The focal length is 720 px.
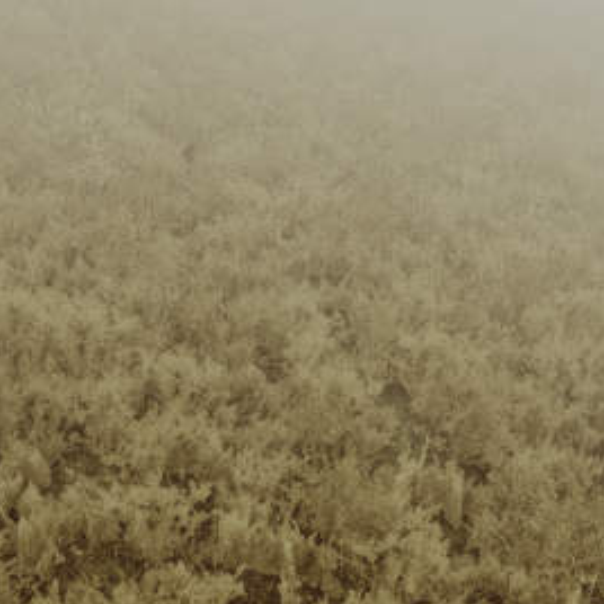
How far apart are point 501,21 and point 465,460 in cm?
1830

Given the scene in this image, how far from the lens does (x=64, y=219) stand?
6712 mm

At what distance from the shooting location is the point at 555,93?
528 inches

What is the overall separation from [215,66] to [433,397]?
688cm

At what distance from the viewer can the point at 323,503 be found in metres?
4.20

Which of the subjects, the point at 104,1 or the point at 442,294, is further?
the point at 104,1

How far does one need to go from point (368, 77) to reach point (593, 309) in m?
7.49

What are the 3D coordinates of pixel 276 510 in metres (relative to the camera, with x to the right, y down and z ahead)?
(-0.14, 1.24, 4.49)

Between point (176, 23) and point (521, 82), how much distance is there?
650 centimetres

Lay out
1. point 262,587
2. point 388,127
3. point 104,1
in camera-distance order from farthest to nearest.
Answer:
point 104,1
point 388,127
point 262,587

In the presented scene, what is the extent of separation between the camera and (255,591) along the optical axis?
4010 mm

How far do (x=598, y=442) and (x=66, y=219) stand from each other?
5.06 metres

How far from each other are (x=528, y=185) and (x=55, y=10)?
349 inches

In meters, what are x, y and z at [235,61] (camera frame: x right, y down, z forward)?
(-0.97, -3.62, 10.61)

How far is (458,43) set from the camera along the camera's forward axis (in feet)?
49.2

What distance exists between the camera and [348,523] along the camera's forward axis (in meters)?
4.23

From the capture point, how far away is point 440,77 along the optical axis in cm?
1259

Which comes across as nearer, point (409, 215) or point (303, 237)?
point (303, 237)

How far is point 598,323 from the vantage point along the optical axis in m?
6.11

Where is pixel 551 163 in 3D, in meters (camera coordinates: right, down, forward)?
(3.49, -1.95, 9.76)

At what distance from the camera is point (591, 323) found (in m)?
6.23

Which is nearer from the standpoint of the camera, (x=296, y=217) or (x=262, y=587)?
(x=262, y=587)

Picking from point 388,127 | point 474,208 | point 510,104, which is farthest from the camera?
point 510,104
